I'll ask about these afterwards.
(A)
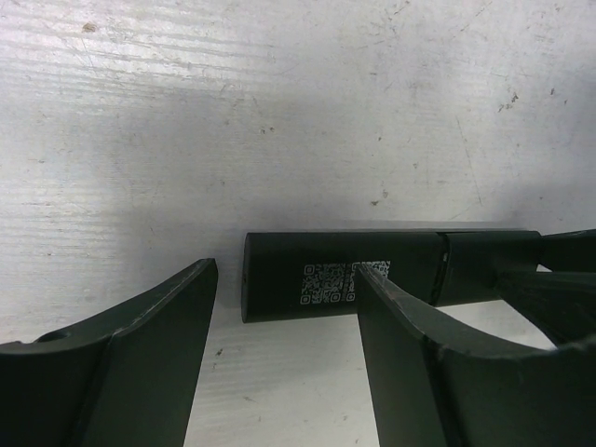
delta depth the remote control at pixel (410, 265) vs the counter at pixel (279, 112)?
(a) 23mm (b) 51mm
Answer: (a)
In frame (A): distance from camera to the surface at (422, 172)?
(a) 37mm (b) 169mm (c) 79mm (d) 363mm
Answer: (b)
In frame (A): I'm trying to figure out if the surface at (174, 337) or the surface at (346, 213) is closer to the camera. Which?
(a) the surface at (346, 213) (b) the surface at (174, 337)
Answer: (b)
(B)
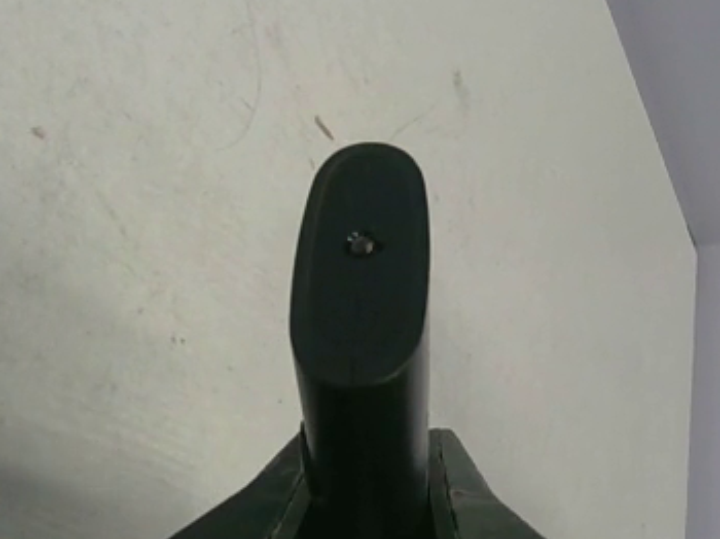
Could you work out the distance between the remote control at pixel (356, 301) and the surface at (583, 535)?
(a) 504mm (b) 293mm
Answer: (a)
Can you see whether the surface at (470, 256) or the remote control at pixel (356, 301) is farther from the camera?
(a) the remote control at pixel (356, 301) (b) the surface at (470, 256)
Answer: (b)
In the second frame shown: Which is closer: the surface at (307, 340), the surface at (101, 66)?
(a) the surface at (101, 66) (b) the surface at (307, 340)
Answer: (b)
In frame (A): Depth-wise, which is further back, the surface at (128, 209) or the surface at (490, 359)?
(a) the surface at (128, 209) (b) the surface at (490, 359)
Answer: (a)
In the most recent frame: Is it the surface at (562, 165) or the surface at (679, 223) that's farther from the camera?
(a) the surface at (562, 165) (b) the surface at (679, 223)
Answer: (b)
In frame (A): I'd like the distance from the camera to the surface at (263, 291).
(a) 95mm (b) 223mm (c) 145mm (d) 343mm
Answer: (c)
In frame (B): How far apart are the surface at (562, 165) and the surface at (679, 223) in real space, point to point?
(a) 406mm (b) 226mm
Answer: (a)
